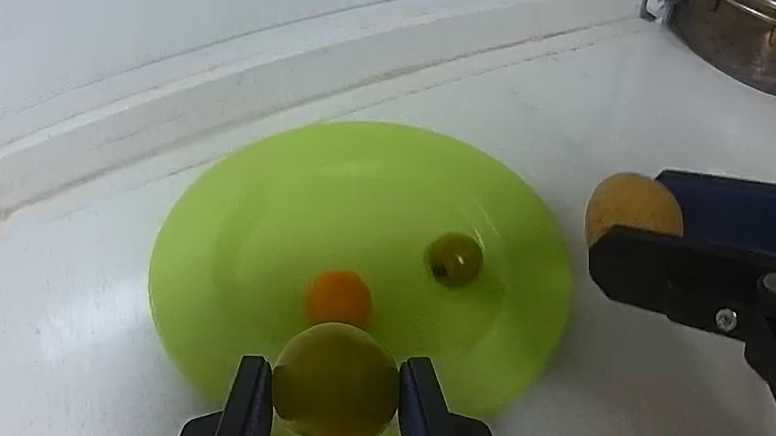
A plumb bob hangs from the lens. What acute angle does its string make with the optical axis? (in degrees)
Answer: 46
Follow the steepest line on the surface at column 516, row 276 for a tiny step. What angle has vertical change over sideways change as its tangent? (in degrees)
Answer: 18
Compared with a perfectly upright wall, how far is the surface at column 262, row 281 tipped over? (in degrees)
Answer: 87
